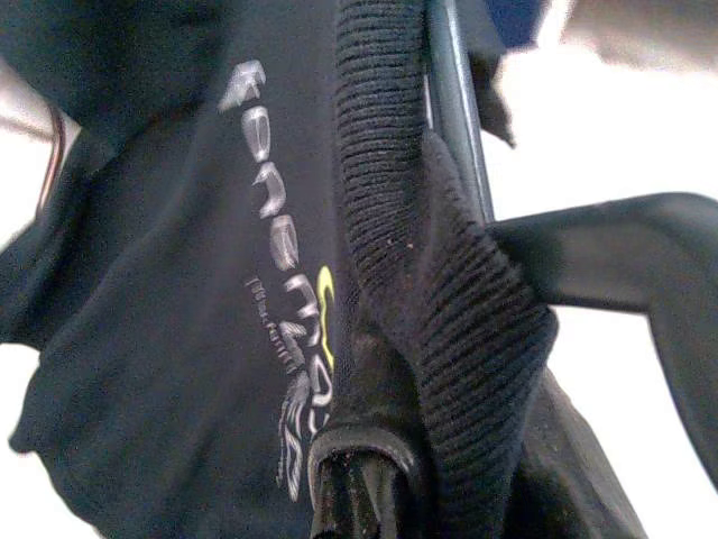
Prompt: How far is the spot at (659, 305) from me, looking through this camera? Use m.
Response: Approximately 0.066 m

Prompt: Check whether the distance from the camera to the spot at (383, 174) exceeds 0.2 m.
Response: No

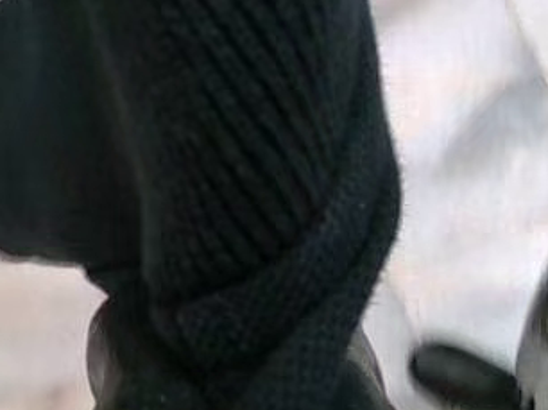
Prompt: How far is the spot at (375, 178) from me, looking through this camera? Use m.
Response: Approximately 0.065 m

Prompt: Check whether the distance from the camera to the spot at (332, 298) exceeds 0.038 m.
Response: Yes

